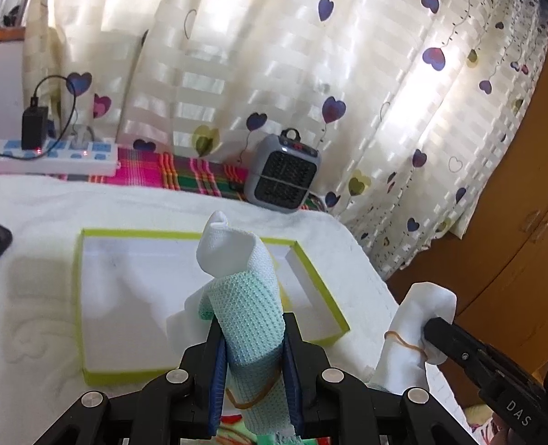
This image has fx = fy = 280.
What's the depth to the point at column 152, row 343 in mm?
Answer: 212 mm
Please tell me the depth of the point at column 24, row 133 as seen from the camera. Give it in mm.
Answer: 283 mm
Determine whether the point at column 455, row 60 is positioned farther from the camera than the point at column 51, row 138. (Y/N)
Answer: Y
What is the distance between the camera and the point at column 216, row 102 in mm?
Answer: 490 mm
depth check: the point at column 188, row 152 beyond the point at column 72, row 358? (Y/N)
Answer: Y
